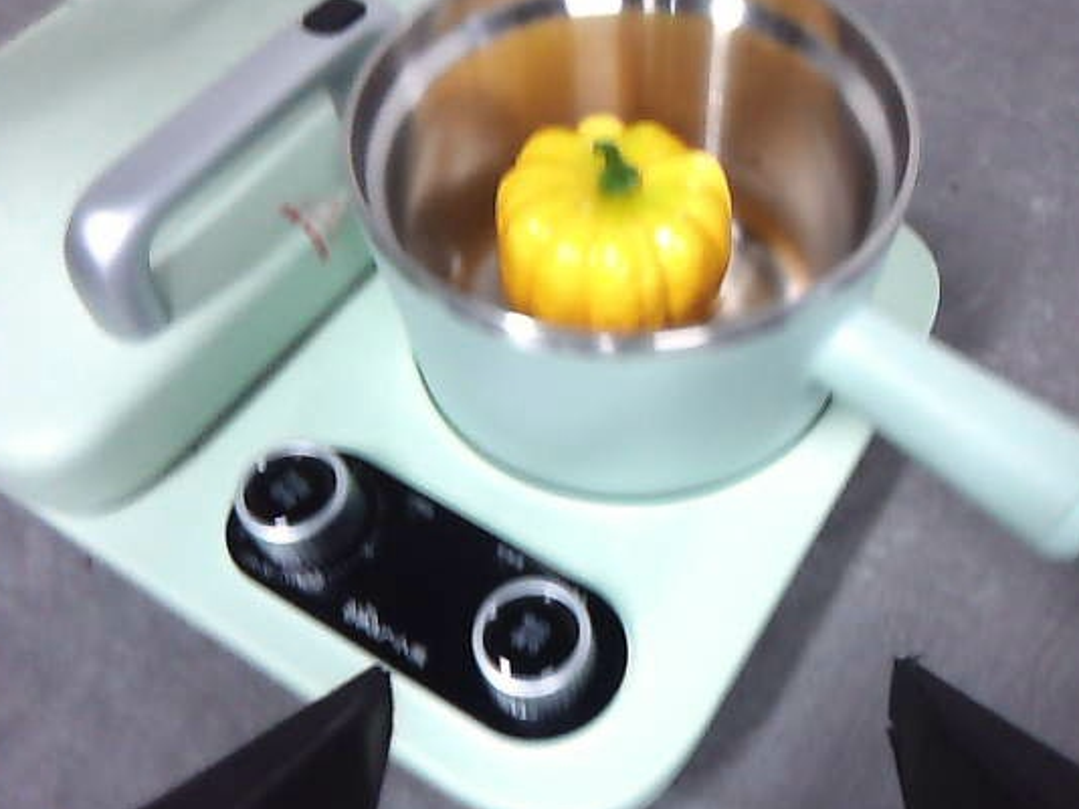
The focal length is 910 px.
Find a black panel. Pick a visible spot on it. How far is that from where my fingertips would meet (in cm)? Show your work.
Where the fingertips would meet: pixel (645, 693), depth ≈ 12.3 cm
Black panel: pixel (411, 609), depth ≈ 27.3 cm
Ahead = object depth − fingertip depth = 27.3 − 12.3 = 15.0 cm
Right of the fingertips ≈ -6.9 cm
Down from the fingertips ≈ 1.1 cm
Distance = √(ahead² + right² + down²) = √(15.0² + (-6.9)² + 1.1²) = 16.5 cm
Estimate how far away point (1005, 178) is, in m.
0.437
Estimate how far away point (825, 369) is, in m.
0.248
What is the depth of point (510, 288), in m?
0.302
